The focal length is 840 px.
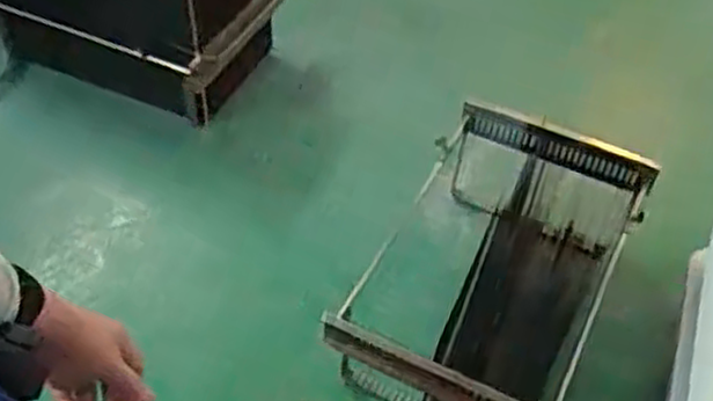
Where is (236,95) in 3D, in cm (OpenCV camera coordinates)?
(-31.5, -27.5, 222.5)

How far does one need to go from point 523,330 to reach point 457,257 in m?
0.217

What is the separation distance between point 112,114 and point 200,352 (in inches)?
29.14

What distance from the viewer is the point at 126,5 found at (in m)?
2.033

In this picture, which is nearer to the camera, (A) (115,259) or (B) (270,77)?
(A) (115,259)

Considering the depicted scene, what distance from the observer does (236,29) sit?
6.634 feet

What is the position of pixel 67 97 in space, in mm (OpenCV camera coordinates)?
(-773, -274, 2269)

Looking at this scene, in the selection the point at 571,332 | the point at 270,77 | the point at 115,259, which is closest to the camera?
the point at 571,332

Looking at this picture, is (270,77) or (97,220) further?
(270,77)

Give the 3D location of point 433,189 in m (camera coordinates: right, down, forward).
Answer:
(0.181, -0.025, 1.978)

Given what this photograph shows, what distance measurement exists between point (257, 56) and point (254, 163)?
0.314 metres

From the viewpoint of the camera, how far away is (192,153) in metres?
2.150

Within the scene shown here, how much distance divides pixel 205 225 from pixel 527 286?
783 mm

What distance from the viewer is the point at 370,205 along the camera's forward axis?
1997 millimetres

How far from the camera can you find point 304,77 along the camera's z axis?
2231 mm

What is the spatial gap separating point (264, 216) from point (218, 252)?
140 millimetres

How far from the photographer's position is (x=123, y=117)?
2.207m

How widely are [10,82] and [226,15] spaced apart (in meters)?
0.717

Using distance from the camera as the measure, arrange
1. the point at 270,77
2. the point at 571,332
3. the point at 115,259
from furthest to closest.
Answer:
the point at 270,77 > the point at 115,259 > the point at 571,332

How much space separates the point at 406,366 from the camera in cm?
144.4

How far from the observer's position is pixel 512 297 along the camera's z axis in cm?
186.4

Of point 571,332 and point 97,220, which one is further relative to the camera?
point 97,220

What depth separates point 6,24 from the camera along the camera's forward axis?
2.259 m
